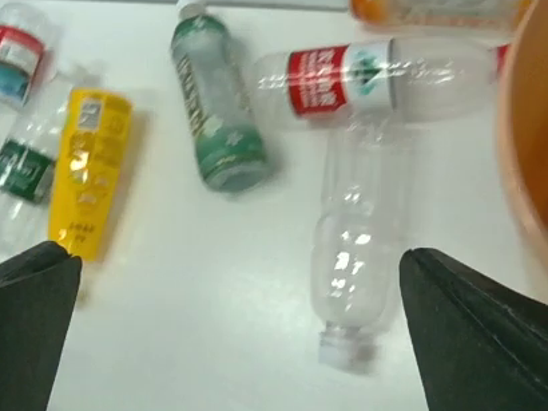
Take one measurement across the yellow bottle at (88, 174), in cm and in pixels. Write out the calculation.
Physical size: about 5.9 cm
Opposite edges: (57, 167), (116, 180)
Size in pixels = sqrt((116 - 57)^2 + (180 - 167)^2) = 60 px
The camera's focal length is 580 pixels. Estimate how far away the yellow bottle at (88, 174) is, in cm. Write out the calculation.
Depth = focal length * physical size / size in pixels = 580 * 5.9 / 60 = 57.0 cm
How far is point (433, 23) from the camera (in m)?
0.51
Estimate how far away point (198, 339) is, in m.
0.53
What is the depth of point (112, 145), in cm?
58.6
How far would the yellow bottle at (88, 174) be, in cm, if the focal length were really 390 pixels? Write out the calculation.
Depth = focal length * physical size / size in pixels = 390 * 5.9 / 60 = 38.4 cm
